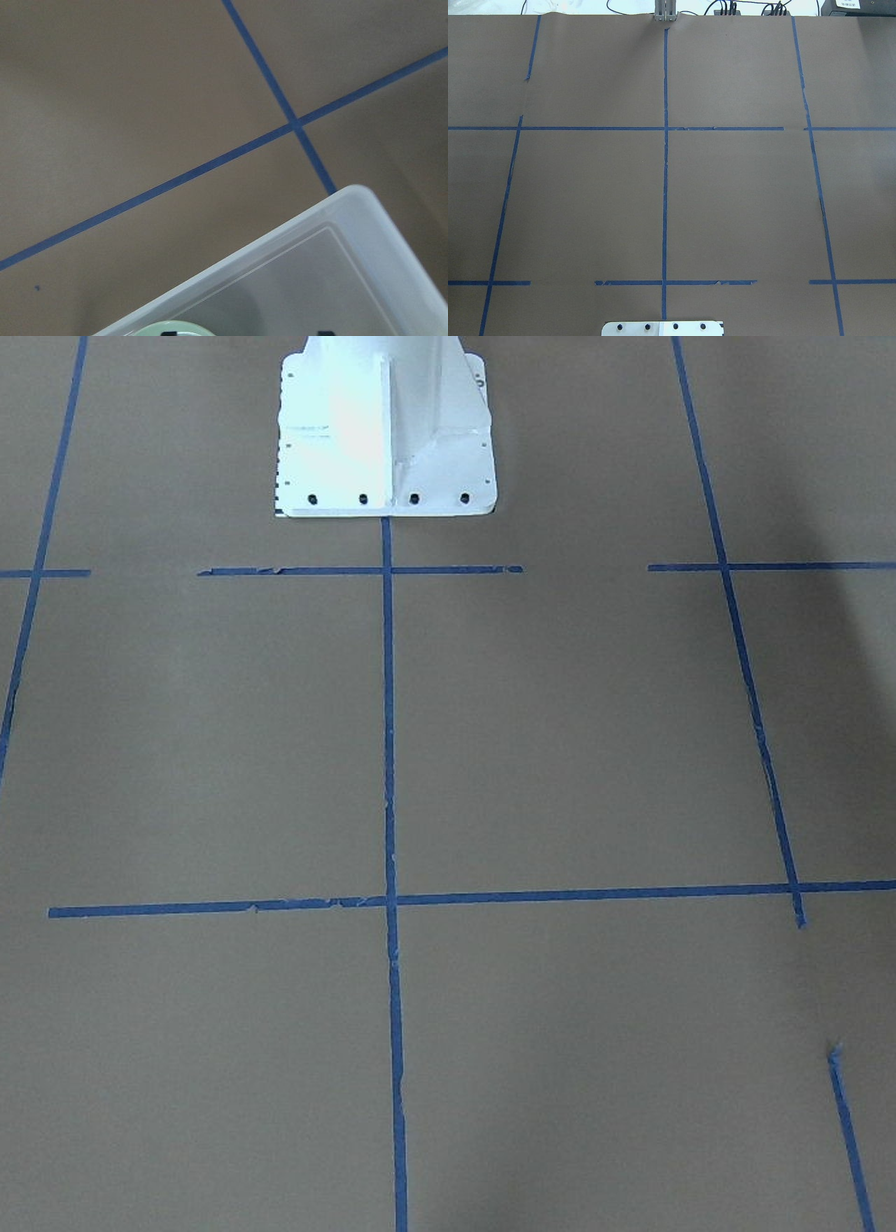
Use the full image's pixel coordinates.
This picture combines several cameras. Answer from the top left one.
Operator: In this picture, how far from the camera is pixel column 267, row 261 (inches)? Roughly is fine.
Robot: About 13in.
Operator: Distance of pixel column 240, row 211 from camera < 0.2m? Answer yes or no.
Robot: No
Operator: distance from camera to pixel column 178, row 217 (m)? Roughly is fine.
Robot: Estimated at 0.34m.
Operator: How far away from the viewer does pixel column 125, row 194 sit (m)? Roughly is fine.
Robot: 0.36m or so.
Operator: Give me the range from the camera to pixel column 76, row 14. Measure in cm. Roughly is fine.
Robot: 43cm.
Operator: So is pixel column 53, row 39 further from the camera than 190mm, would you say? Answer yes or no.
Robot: Yes
